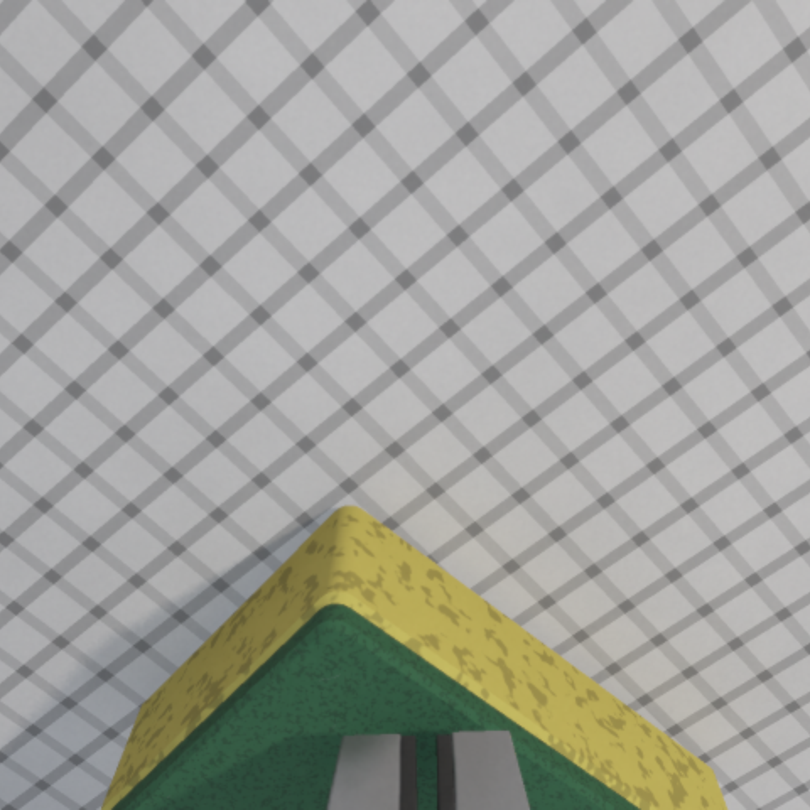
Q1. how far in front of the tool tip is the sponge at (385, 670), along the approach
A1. 0.6 centimetres

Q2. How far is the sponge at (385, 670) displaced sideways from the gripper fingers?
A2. Left: 0.6 centimetres

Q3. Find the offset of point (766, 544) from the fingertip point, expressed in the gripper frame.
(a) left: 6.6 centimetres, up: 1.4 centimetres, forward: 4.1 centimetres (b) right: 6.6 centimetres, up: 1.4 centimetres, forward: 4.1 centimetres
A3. b

